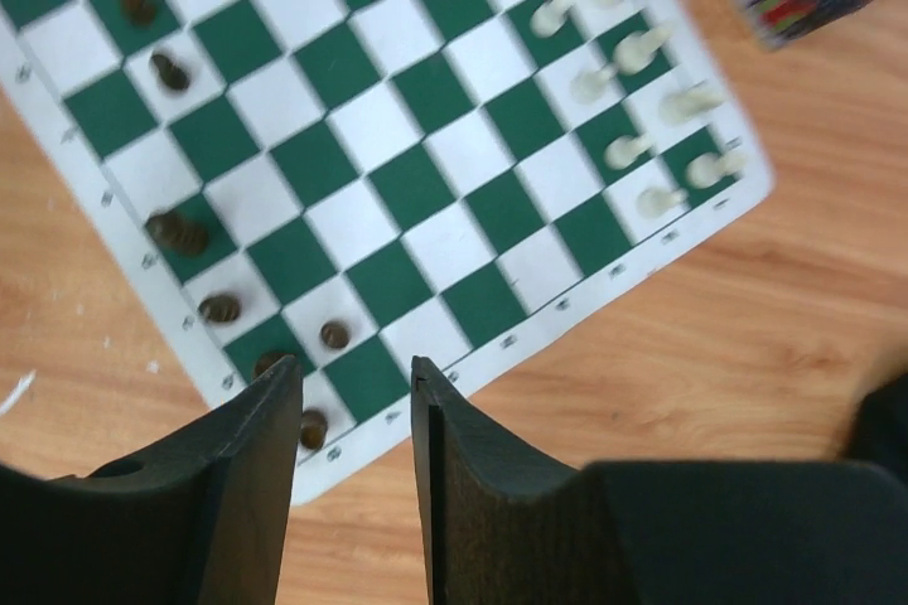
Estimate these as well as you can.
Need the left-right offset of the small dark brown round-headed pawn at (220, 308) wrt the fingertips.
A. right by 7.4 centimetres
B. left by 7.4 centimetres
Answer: B
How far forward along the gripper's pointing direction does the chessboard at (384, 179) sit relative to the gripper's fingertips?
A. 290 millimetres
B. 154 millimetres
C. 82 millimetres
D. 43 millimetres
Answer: B
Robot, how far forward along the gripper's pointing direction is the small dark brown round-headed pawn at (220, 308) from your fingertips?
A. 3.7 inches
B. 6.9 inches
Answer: A
